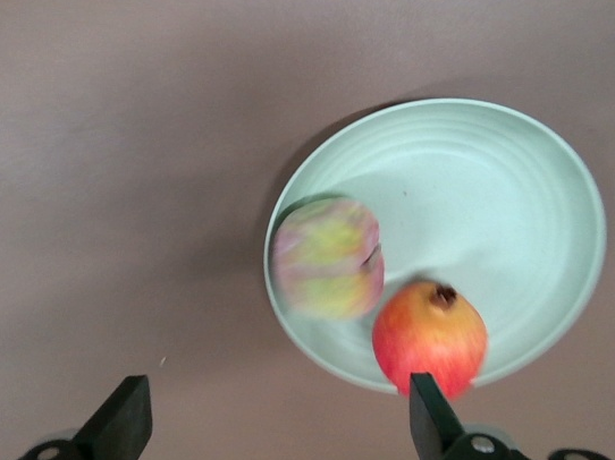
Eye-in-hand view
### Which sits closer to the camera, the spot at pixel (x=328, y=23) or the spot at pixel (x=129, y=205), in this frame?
the spot at pixel (x=328, y=23)

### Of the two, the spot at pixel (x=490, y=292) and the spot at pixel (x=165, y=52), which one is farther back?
the spot at pixel (x=490, y=292)

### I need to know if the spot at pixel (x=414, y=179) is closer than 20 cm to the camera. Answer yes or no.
no

